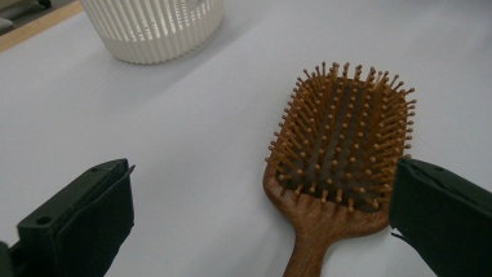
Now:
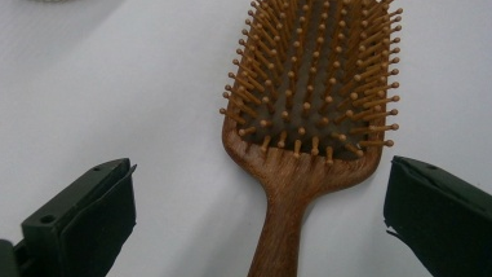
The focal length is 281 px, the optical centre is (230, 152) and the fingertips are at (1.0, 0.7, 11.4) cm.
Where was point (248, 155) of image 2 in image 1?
[283, 198]
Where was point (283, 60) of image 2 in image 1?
[318, 127]
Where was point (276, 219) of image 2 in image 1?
[302, 252]
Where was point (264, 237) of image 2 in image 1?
[290, 265]
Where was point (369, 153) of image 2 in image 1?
[385, 208]
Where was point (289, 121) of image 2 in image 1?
[320, 174]
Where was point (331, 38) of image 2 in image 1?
[357, 115]
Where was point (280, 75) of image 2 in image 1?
[315, 138]
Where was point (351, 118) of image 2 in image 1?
[370, 177]
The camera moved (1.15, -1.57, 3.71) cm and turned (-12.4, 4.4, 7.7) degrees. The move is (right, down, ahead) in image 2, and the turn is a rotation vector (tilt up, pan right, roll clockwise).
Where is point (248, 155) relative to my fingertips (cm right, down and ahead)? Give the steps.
In image 1: (283, 198)
Lens distortion: small
Without the rotation = (283, 198) rotated by (12.4, -4.4, -7.7) degrees = (262, 131)
Disparity in y = 131 − 155 = -24 px
Pixels from centre = 131 − 152 = -21 px
Depth = (focal length × move down − pixels from centre × move ahead) / disparity = (281 × (-1.57) − (-21) × 3.71) / (-24) = (-441.17 − (-77.91)) / (-24) = -363.26 / (-24) = 15.1 cm
Right of the camera = (x − centre x) × depth / focal length = (248 − 230) × 15.1 / 281 = 1.0 cm
Down from the camera = (y − centre y) × depth / focal length = (155 − 152) × 15.1 / 281 = 0.2 cm
Offset = (right, down, depth) − fingertips = (1.0, 0.2, 15.1) − (1.0, 0.7, 11.4) = (0.0, -0.5, 3.7) cm
Between the fingers? no
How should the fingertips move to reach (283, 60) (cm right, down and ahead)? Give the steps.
In image 1: (318, 127)
Lens distortion: small
Without the rotation = (318, 127) rotated by (12.4, -4.4, -7.7) degrees = (290, 54)
Disparity in x = 290 − 283 = 7 px, too small to triangulate
Depth by eye ≈ 15.0 cm
Right of the camera = (x − centre x) × depth / focal length = (283 − 230) × 15.0 / 281 = 2.8 cm
Down from the camera = (y − centre y) × depth / focal length = (60 − 152) × 15.0 / 281 = -4.9 cm
Offset = (right, down, depth) − fingertips = (2.8, -4.9, 15.0) − (1.0, 0.7, 11.4) = (1.8, -5.6, 3.6) cm
Between the fingers? no
